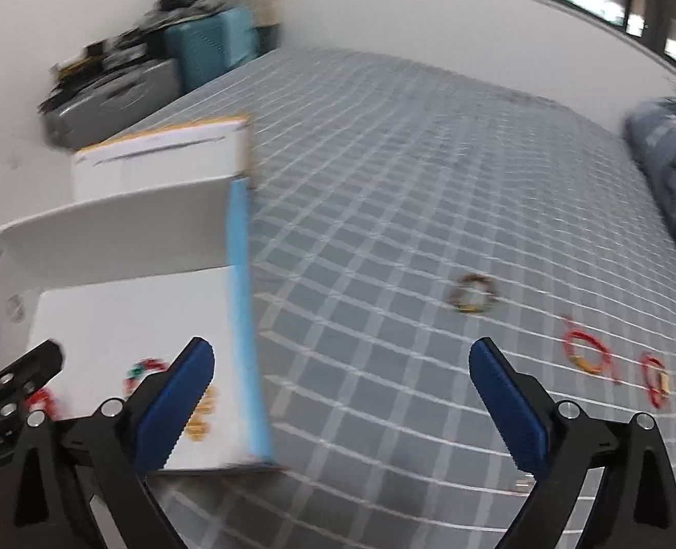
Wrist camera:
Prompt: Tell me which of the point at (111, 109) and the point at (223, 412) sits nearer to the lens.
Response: Should be the point at (223, 412).

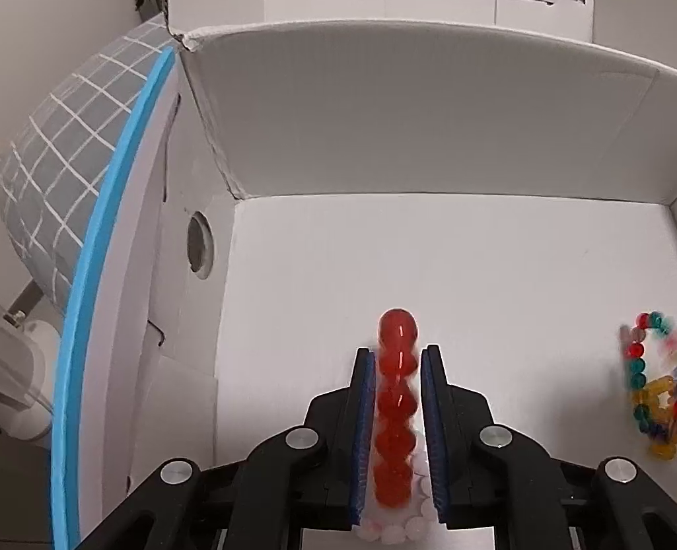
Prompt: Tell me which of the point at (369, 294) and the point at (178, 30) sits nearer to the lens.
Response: Should be the point at (178, 30).

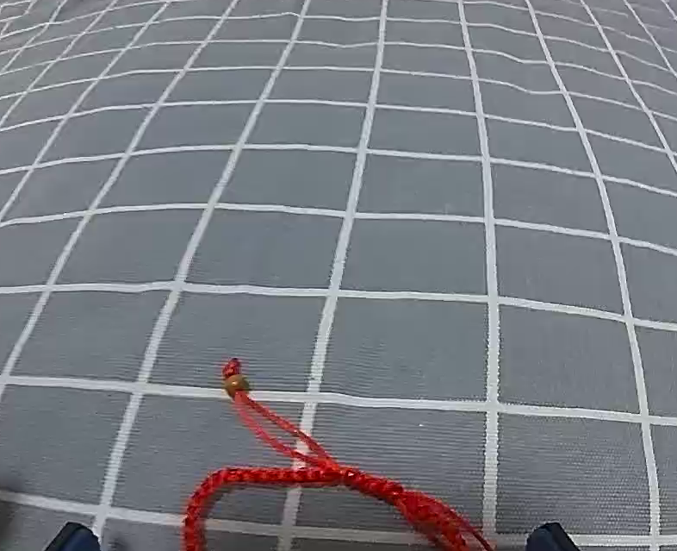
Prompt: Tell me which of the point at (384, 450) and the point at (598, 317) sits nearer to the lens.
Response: Should be the point at (384, 450).

